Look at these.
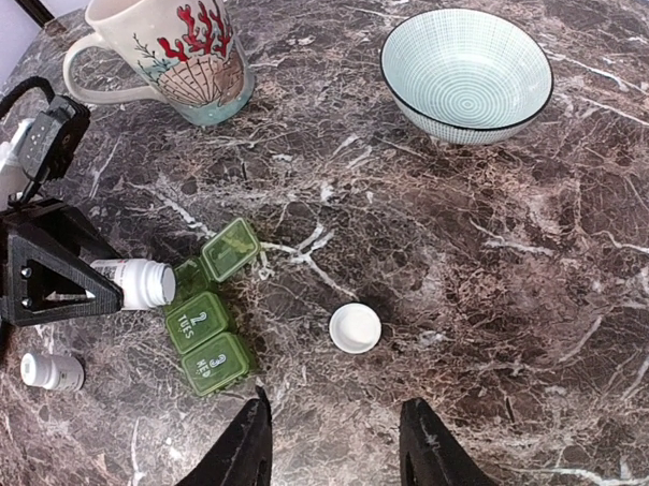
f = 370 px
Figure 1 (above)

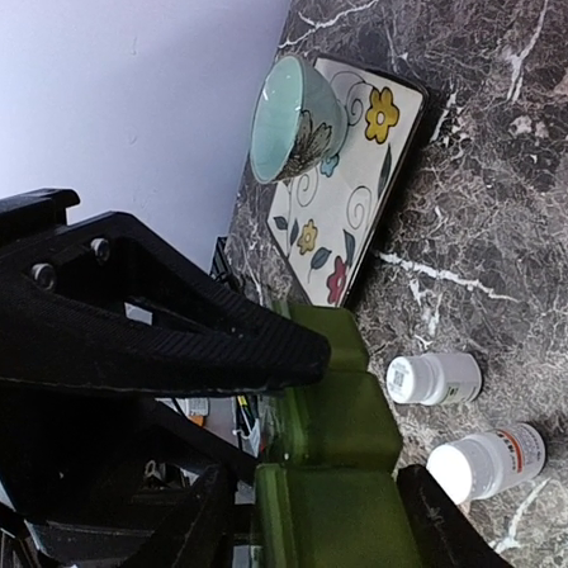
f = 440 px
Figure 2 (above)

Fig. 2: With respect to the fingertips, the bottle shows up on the right side of the frame.
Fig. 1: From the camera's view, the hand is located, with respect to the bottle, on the right.
